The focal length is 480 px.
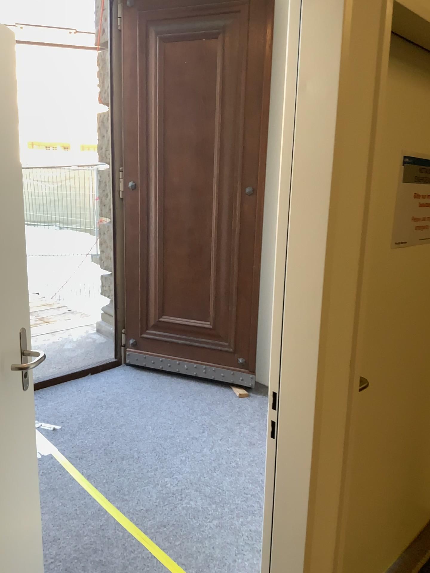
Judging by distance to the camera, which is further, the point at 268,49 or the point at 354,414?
the point at 268,49

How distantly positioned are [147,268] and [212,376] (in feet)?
3.23

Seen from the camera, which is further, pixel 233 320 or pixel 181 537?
pixel 233 320

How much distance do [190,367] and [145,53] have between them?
2.38 m

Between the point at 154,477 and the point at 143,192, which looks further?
the point at 143,192

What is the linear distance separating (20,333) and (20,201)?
0.41 m

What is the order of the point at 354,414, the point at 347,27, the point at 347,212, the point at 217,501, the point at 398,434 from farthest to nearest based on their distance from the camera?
the point at 217,501 > the point at 398,434 > the point at 354,414 > the point at 347,212 > the point at 347,27

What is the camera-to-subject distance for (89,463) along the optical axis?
2.66m

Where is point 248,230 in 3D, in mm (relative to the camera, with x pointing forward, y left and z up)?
(3410, -247, 356)

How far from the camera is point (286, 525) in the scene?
1219mm

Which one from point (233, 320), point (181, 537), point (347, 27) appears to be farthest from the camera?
point (233, 320)

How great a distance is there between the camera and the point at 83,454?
108 inches

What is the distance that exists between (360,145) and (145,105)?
275 centimetres

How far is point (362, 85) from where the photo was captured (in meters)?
1.07

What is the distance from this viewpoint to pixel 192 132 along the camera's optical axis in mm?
3422

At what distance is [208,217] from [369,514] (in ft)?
7.41

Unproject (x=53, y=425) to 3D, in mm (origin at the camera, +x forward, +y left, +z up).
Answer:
(3031, 1020, -924)

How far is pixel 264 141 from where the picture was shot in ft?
10.6

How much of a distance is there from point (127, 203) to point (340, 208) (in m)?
2.90

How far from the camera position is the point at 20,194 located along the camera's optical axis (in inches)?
58.0

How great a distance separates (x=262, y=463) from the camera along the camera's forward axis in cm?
256

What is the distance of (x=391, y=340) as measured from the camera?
165cm

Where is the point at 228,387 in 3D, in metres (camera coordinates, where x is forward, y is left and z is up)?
(3.68, -0.11, -0.83)
